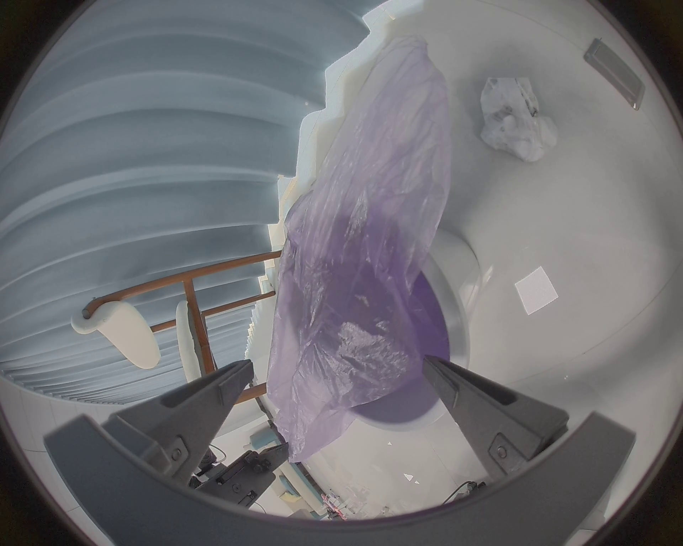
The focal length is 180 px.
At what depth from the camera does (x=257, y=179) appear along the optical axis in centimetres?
54.1

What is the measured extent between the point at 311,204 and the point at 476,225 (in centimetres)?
26.3

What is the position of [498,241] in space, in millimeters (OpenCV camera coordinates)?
(244, -49, 225)

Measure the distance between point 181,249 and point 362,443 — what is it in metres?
1.074

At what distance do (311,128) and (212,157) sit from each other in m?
0.292

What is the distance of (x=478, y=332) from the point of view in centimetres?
27.1

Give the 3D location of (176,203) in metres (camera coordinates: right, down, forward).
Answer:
(-0.471, -0.204, 0.405)

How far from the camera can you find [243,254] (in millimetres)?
693

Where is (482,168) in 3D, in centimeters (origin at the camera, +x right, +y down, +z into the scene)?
(21.7, -15.9, 21.0)

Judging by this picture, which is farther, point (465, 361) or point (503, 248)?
point (503, 248)

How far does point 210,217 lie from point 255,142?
262 mm

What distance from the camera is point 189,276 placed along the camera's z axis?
46.4 centimetres

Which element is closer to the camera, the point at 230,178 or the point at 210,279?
the point at 230,178

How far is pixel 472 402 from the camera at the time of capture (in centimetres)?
5.0

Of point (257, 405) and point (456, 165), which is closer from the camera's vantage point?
point (456, 165)

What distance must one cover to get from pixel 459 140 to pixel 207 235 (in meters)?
0.766

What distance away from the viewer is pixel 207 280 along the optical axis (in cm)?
72.8

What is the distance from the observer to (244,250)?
69.2 cm

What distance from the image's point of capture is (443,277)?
0.090 meters

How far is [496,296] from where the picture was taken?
0.242 metres

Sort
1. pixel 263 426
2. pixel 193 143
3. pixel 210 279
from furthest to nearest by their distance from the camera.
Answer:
pixel 263 426, pixel 210 279, pixel 193 143

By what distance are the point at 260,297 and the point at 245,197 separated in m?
0.513

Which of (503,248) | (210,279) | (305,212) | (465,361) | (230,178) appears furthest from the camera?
(210,279)
